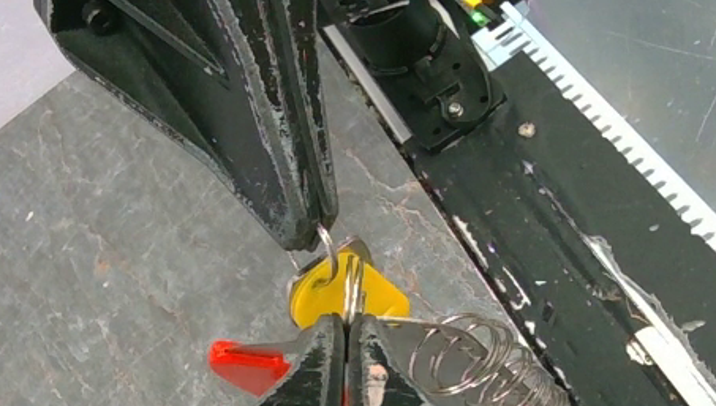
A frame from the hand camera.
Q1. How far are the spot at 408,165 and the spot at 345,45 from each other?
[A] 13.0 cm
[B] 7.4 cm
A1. A

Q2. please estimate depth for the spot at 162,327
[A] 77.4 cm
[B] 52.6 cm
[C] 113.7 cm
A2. B

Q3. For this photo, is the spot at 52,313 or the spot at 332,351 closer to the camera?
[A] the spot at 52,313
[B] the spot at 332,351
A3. B

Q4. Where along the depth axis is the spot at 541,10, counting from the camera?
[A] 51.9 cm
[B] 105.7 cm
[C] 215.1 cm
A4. A

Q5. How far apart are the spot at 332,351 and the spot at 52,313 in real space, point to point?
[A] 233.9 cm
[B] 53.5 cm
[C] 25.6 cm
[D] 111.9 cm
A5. B

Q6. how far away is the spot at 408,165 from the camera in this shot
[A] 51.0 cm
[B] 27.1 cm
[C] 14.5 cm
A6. A

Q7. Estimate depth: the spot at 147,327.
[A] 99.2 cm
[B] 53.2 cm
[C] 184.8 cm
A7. B

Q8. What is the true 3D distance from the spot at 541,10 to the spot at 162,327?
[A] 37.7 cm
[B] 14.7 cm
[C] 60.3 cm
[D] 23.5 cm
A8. A

